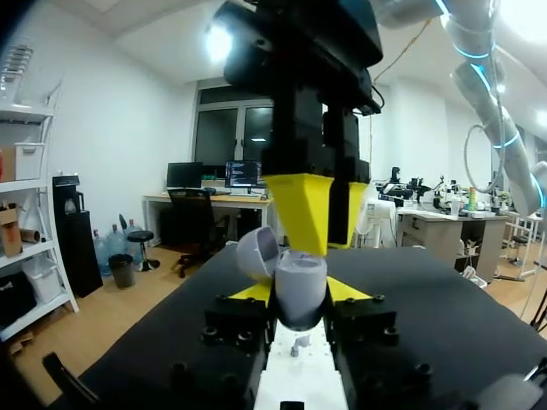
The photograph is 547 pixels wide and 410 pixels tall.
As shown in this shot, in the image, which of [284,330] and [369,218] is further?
[369,218]

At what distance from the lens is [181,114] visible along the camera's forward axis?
2920 mm

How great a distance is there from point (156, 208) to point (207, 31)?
2262 millimetres

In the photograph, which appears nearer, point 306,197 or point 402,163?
point 306,197

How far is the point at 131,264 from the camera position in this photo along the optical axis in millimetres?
1552

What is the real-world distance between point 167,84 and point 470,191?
12.695 feet

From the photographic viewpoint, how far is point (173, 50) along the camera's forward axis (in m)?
1.81

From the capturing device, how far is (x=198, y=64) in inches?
88.64

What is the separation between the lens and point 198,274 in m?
0.47

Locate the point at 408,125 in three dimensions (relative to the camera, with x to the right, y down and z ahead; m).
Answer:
(1.750, -1.048, 2.212)

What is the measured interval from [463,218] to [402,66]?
2.02 meters

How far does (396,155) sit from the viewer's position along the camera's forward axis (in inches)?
93.74

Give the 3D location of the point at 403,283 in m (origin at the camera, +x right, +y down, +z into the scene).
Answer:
(0.288, 0.181, 0.387)

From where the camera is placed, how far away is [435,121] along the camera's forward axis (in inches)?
83.49

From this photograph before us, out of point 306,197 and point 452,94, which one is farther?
point 452,94

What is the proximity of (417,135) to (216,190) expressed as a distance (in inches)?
107.63

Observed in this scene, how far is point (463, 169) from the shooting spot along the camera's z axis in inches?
83.99

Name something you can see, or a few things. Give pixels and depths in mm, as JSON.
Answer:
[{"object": "grey earbud case", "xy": [301, 294], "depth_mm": 91}]
